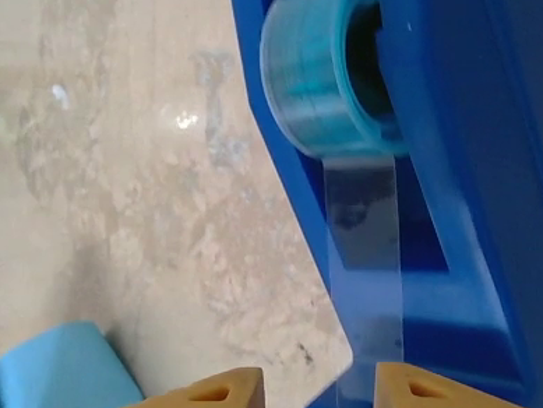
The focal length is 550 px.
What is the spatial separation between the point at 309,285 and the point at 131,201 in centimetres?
14.7

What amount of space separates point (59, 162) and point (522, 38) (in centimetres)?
36.1

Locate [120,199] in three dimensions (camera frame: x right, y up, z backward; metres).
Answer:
(-0.090, 0.003, -0.341)

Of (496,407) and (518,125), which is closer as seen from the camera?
(496,407)

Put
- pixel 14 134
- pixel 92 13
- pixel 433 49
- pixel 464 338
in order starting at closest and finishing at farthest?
1. pixel 433 49
2. pixel 464 338
3. pixel 92 13
4. pixel 14 134

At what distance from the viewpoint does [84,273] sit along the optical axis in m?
0.398

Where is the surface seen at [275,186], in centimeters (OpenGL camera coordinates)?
(0.2, 0.7, -23.1)

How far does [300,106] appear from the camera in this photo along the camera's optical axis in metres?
0.105

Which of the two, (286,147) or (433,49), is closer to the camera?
(433,49)

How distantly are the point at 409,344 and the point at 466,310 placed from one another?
0.022 meters

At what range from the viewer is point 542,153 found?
113 mm

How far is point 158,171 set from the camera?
303 millimetres

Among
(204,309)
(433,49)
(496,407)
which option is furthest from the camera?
(204,309)

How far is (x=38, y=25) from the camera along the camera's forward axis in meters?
0.405

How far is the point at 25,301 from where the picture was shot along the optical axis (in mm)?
507

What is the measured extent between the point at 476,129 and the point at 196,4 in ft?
0.623

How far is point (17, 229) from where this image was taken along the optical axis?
19.65 inches

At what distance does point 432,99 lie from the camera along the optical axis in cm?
9.7

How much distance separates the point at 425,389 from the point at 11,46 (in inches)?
18.22

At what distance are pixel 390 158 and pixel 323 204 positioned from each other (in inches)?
1.00

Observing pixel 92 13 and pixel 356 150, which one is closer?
pixel 356 150

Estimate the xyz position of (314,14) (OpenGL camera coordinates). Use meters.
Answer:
(0.008, 0.035, -0.100)

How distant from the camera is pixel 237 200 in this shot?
0.253 m
